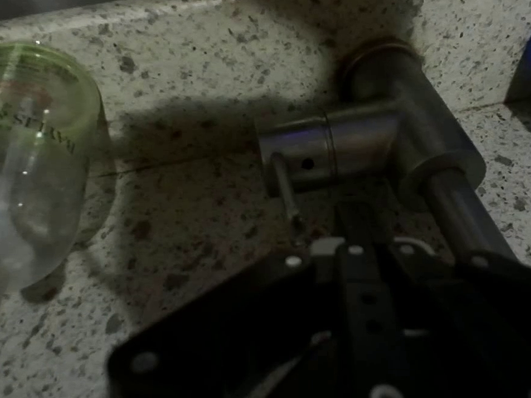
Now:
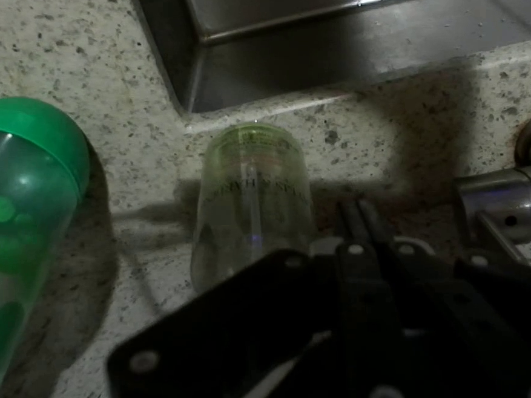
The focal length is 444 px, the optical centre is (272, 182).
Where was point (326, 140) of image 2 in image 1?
[122, 68]
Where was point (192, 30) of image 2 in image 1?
out of view
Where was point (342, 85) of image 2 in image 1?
[132, 2]
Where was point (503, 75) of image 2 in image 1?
[314, 1]
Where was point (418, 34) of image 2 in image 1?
out of view
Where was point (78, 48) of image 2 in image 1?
out of view
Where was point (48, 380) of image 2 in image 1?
out of view
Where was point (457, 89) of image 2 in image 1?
[265, 15]
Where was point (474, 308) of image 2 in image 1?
on the gripper
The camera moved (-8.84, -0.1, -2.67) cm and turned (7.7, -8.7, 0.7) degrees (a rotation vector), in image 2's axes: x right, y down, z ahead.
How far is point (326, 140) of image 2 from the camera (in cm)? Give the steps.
In image 1: (122, 68)
Lens distortion: small
Without the rotation = (122, 68) rotated by (-7.7, 8.7, -0.7) degrees = (196, 134)
Shift in x = 196 - 326 = -130 px
Pixels from centre = 196 - 272 = -76 px
Depth = (focal length * move right - pixels from centre * move ahead) / shift = (444 * (-8.84) - (-76) * (-2.67)) / (-130) = (-3924.96 - 202.92) / (-130) = -4127.88 / (-130) = 31.8 cm
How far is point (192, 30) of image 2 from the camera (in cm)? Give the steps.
In image 1: out of view, so can't triangulate
Depth by eye ≈ 40.9 cm
